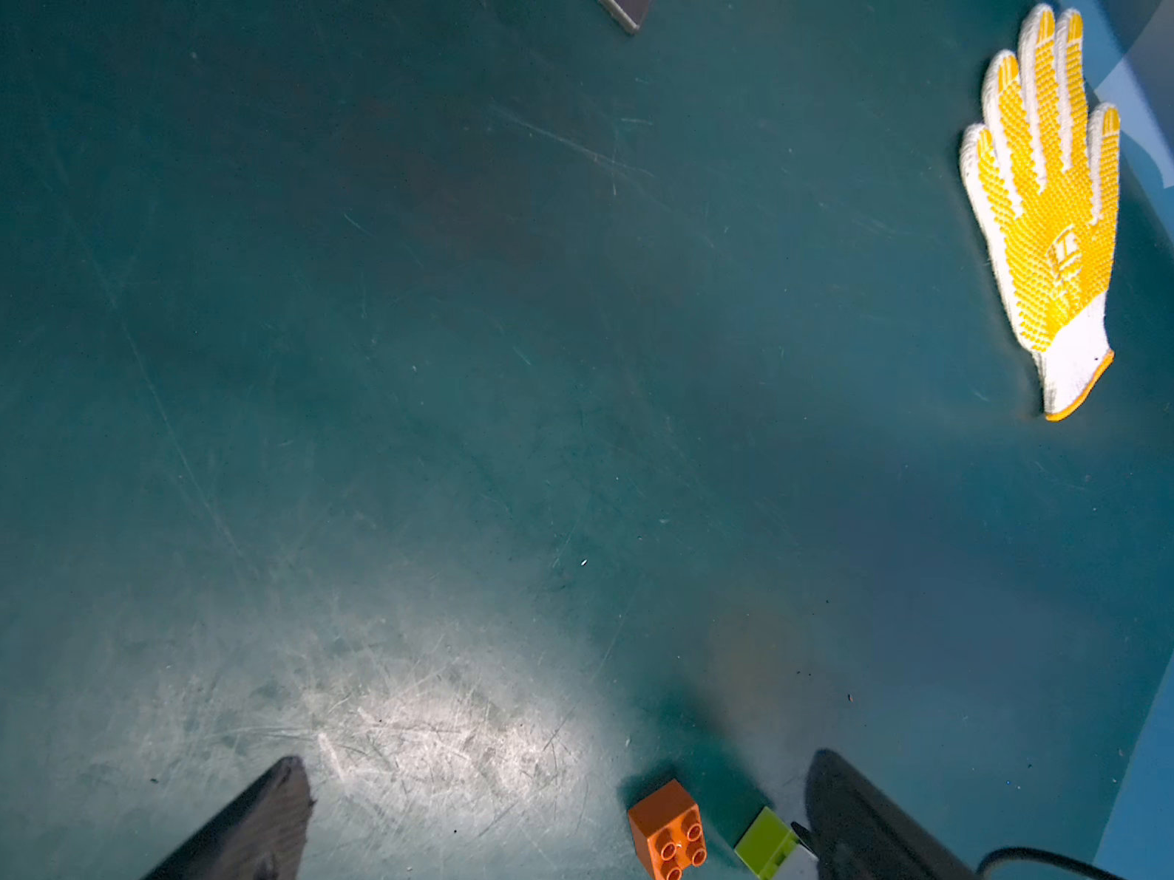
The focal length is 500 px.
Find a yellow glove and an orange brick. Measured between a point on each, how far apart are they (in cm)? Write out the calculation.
Yellow glove: at (1036, 161), depth: about 28.8 cm
Orange brick: at (666, 826), depth: about 24.5 cm
Difference across the image: about 40.0 cm
Depth difference = 28.8 - 24.5 = 4.3 cm
Straight-line distance = sqrt(difference across the image^2 + depth difference^2) = sqrt(40.0^2 + 4.3^2) = 40.2 cm
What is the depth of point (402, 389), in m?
0.183
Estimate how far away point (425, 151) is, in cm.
17.4
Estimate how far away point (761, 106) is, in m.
0.225
